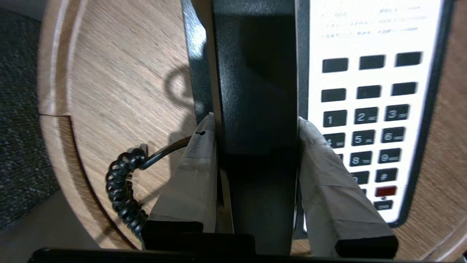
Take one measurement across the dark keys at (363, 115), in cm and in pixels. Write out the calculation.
Real size: about 1.5 cm
Edges: (354, 116), (377, 114)
Apparent size = sqrt((377 - 354)^2 + (116 - 114)^2) = 23 px
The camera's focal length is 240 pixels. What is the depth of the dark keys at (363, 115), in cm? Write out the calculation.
Distance = focal length * real size / apparent size = 240 * 1.5 / 23 = 15.7 cm
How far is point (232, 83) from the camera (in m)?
0.110
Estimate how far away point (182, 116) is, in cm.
19.9
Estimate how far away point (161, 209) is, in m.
0.083
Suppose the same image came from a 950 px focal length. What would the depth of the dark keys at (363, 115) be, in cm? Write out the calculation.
Distance = focal length * real size / apparent size = 950 * 1.5 / 23 = 62.0 cm
